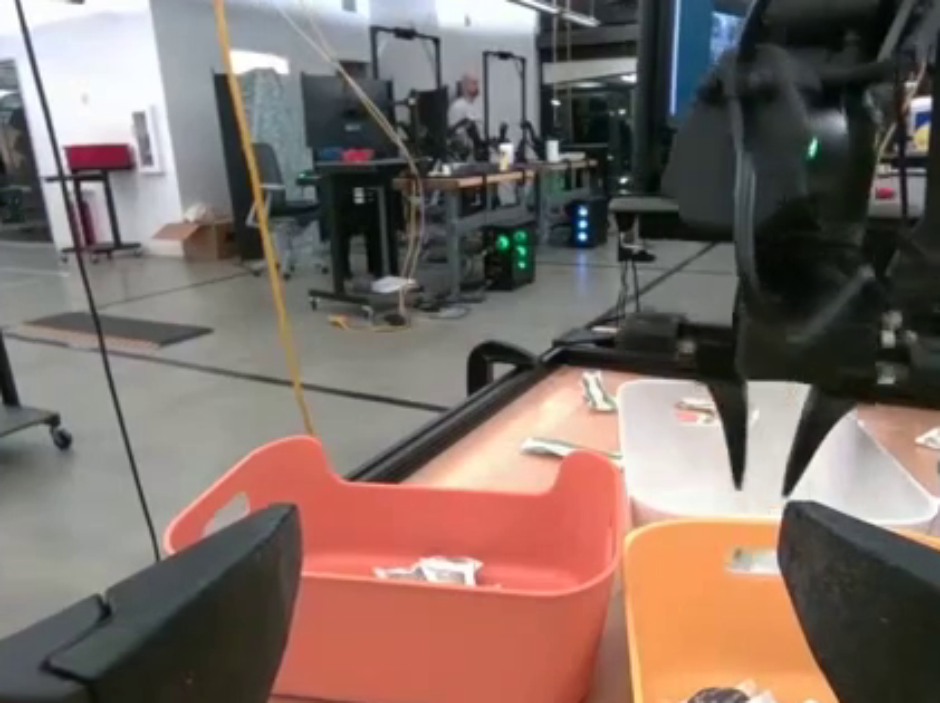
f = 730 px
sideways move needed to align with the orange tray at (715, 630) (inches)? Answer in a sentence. The left/right displacement of the orange tray at (715, 630) relative to the tool tip is 3.8 in to the right.
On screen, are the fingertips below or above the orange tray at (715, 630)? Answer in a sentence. In the photo, the fingertips are above the orange tray at (715, 630).
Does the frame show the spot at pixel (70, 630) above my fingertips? No.
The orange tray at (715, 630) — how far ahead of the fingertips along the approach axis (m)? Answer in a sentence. The approach-axis offset between the TCP and the orange tray at (715, 630) is 0.167 m.
